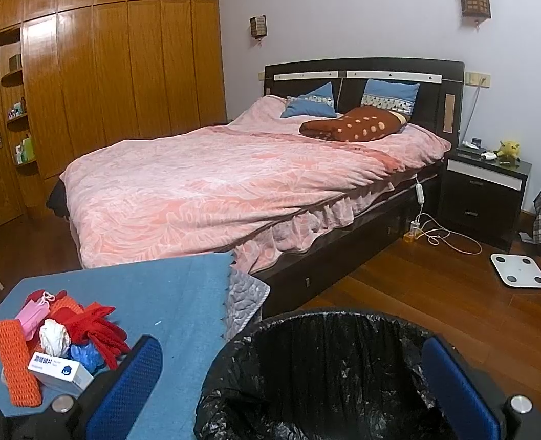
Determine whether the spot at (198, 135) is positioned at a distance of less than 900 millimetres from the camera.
No.
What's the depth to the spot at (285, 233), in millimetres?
Approximately 1076 millimetres.
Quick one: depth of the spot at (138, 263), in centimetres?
Approximately 65.4 centimetres.
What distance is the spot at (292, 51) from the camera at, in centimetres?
Approximately 264.8 centimetres.
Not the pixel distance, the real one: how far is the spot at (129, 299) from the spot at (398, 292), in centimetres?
Approximately 107.7 centimetres.
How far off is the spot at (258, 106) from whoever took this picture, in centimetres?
Approximately 262.1 centimetres.
